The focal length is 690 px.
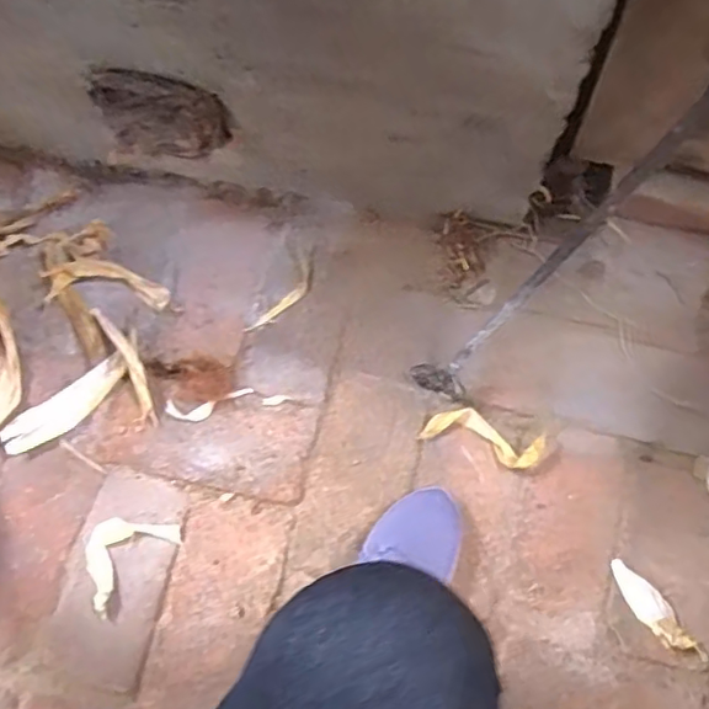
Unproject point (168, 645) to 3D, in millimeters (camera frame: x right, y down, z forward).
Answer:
(-197, 307, 722)

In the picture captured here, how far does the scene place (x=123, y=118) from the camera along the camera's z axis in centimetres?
74.1

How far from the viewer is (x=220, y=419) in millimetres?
795

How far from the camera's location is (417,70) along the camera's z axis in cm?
63.9

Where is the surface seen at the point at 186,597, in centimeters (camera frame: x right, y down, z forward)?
(-18.0, 26.0, 73.4)

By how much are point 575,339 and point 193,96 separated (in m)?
0.50

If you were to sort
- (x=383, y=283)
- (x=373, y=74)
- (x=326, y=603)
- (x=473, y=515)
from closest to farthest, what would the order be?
(x=326, y=603), (x=373, y=74), (x=473, y=515), (x=383, y=283)

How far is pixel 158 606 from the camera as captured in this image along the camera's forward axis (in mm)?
732

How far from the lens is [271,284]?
844 millimetres

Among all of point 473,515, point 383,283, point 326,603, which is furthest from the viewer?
point 383,283

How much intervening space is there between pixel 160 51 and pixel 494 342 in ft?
1.54

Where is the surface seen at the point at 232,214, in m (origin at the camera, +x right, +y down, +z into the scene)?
(-0.155, -0.176, 0.880)

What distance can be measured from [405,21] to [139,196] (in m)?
0.44

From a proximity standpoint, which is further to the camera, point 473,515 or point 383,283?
point 383,283

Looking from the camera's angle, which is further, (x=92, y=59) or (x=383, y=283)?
(x=383, y=283)

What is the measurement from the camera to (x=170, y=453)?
783mm

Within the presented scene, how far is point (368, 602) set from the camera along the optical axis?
28.7 cm

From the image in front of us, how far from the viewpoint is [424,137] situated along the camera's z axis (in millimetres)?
717

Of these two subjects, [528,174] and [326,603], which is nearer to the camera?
[326,603]

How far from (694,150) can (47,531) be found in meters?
0.81

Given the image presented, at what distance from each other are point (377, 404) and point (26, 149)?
577 millimetres

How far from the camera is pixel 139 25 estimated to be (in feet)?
2.13

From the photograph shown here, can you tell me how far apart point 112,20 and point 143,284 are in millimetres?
295
